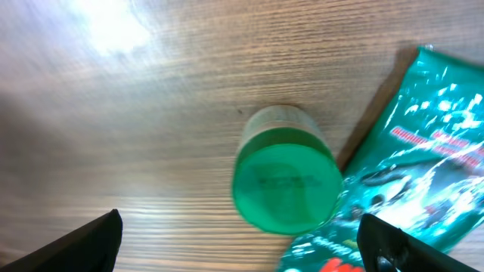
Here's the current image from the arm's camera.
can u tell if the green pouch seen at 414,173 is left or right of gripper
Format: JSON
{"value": "right"}
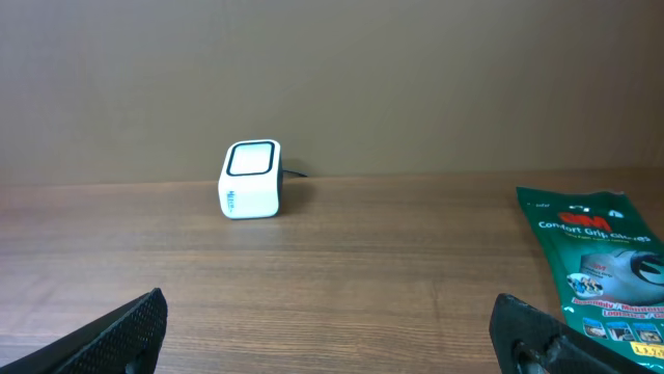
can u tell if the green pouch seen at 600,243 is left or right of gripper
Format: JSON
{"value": "right"}
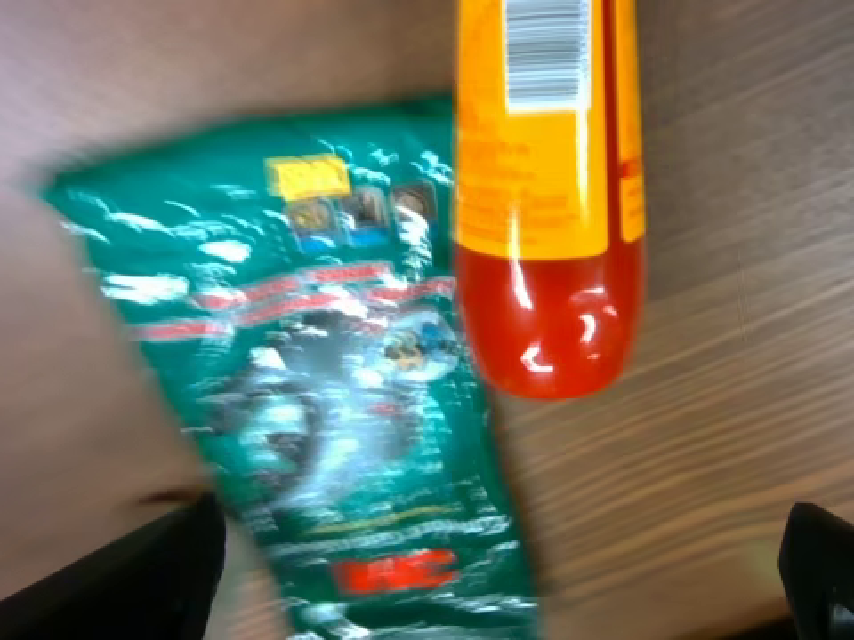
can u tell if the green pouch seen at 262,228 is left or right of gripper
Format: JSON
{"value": "left"}
